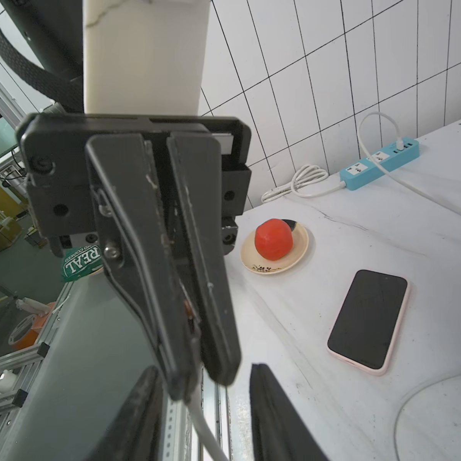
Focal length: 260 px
Question: What would you say the width of the red fruit located at (275, 247) is?
A. 594 millimetres
B. 305 millimetres
C. 157 millimetres
D. 81 millimetres
Answer: D

Question: How far back from the lens is the white table located at (443, 307)?
A. 360 millimetres
B. 146 millimetres
C. 229 millimetres
Answer: A

Question: Estimate how far the white table located at (443, 307) lies from the red fruit located at (275, 247) in the physical scene.
A. 32 millimetres
B. 65 millimetres
C. 269 millimetres
D. 132 millimetres
Answer: C

Question: Tell me how far into the scene the red fruit located at (275, 247) sits, measured from the camera.
A. 538 millimetres
B. 71 millimetres
C. 139 millimetres
D. 273 millimetres
Answer: A

